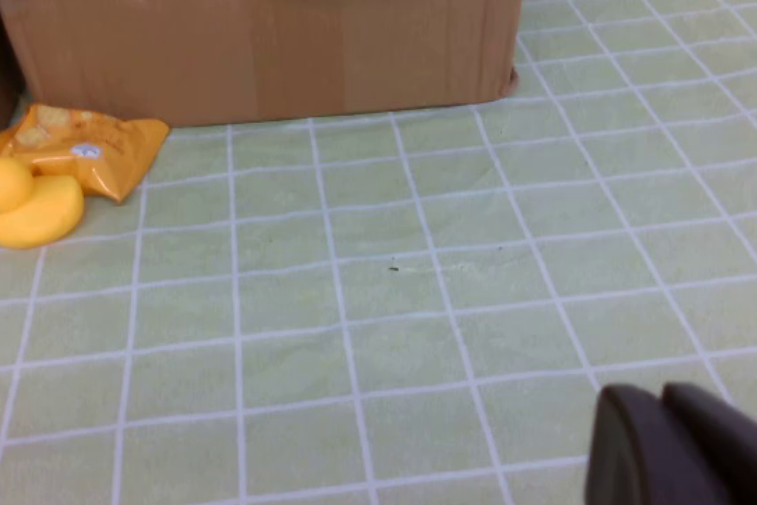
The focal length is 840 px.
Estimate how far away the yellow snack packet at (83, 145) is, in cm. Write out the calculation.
Real span ≈ 7.8 cm
Endpoints: (14, 126), (150, 164)
Span in the image = √((150 - 14)² + (164 - 126)²) = 141 px
Depth = focal length × real span / span in the image = 840 × 7.8 / 141 = 46.5 cm
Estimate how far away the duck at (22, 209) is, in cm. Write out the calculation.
Real span ≈ 3.8 cm
Endpoints: (11, 248), (33, 177)
Span in the image = √((33 - 11)² + (248 - 177)²) = 74 px
Depth = focal length × real span / span in the image = 840 × 3.8 / 74 = 43.1 cm
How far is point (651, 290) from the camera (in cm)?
39.5
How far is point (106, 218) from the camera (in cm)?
45.7
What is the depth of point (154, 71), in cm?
48.8
